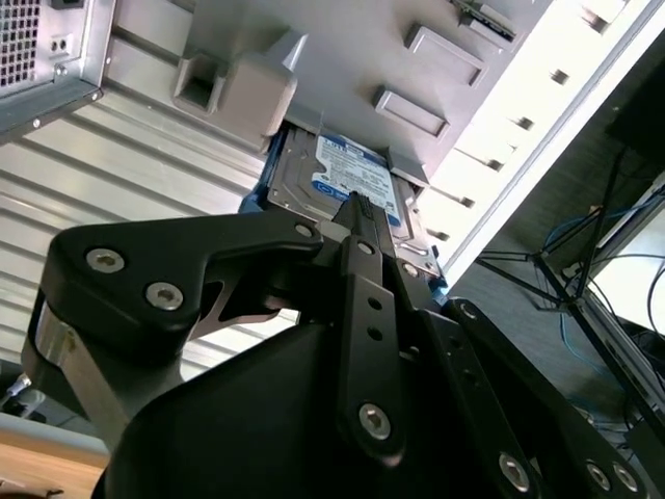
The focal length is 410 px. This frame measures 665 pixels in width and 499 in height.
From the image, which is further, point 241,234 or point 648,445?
point 648,445

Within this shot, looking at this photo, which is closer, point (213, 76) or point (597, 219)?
point (213, 76)

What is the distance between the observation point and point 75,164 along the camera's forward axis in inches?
13.92

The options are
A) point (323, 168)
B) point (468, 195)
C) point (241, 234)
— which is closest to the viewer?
point (241, 234)

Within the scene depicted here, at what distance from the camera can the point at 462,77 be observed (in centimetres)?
29.8

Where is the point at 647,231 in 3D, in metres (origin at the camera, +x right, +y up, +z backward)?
(0.921, 0.046, -1.184)

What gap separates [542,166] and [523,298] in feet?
4.30

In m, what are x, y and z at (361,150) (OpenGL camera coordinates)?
(0.023, 0.074, -0.317)

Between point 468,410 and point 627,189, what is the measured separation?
1.48 metres

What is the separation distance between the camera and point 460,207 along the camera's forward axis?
1.223ft

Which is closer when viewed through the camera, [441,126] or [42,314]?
[42,314]

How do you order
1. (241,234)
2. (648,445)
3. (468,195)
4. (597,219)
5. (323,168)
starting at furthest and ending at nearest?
(648,445)
(597,219)
(468,195)
(323,168)
(241,234)

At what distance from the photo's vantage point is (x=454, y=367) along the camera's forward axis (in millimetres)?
83

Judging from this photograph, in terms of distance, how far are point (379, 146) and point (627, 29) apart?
0.19 meters

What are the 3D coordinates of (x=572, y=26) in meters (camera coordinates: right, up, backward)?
(0.173, 0.158, -0.292)

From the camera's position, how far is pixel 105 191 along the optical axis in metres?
0.37

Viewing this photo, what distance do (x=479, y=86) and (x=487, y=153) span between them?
0.06 meters

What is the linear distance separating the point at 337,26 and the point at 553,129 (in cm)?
19.2

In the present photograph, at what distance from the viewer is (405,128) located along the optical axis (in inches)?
12.79

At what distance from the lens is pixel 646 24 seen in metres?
0.29

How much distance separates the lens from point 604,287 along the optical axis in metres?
1.29

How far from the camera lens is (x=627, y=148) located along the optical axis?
1164 mm

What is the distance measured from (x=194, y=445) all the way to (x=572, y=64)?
36.0 cm
